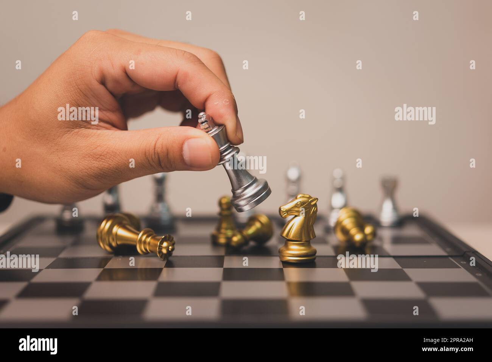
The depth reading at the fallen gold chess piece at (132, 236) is 401 millimetres.
